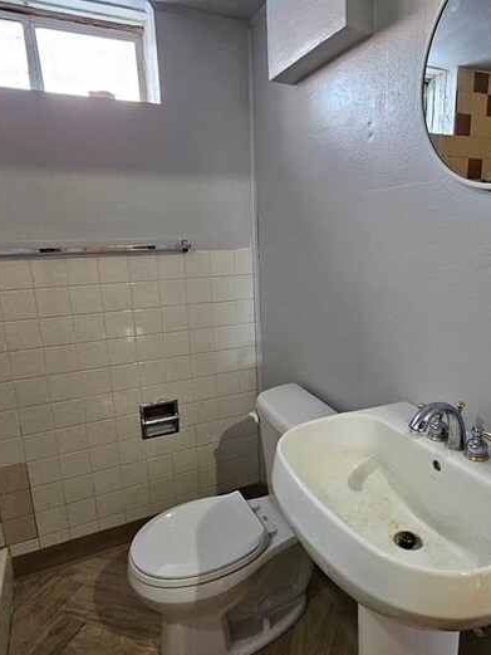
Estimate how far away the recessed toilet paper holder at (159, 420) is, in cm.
190.8
